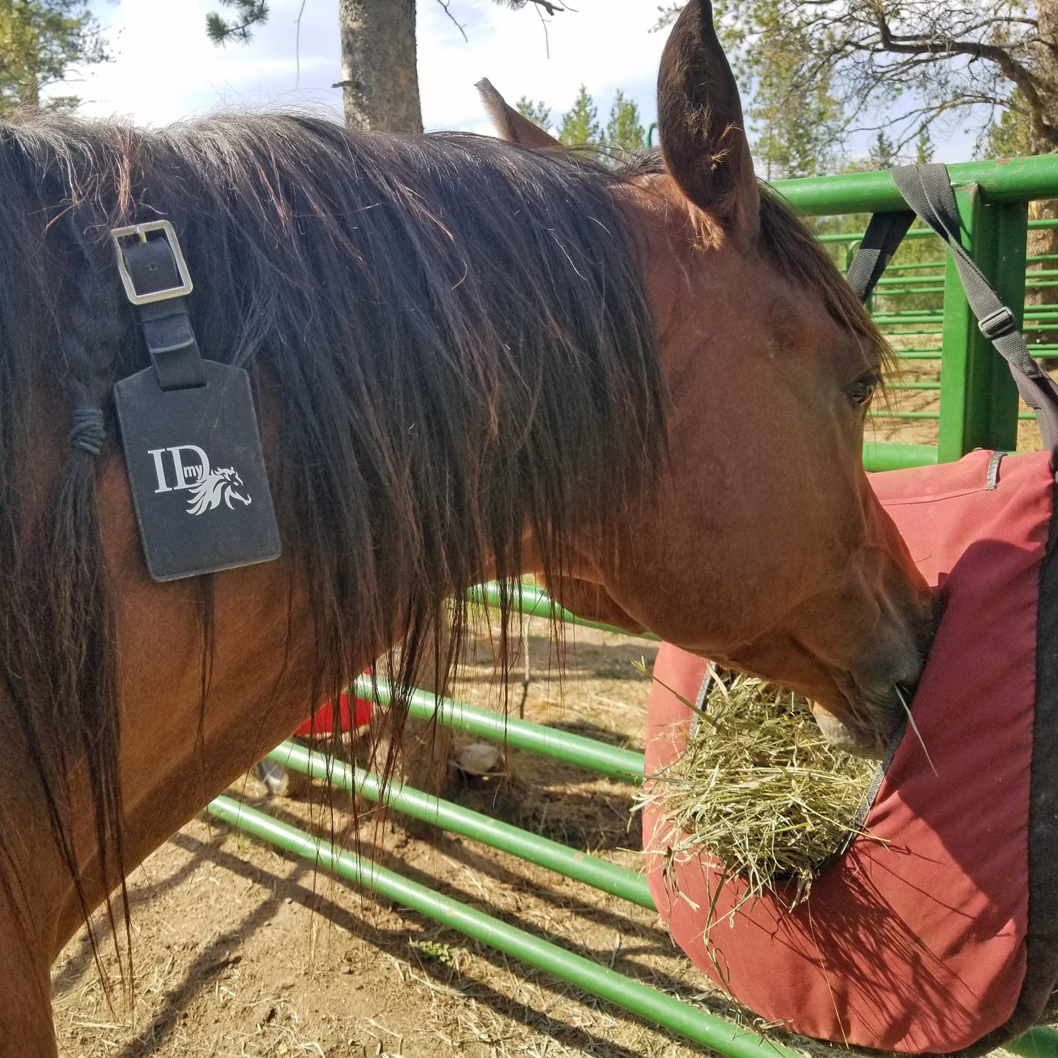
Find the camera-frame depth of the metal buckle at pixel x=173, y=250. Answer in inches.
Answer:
29 in.
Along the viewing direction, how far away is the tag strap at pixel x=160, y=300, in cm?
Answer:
72 cm.
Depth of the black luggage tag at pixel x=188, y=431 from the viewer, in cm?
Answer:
72 cm.
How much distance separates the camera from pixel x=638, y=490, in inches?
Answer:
35 in.
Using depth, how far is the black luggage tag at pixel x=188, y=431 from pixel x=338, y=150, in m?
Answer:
0.24 m.
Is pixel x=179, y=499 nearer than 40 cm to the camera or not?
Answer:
No.
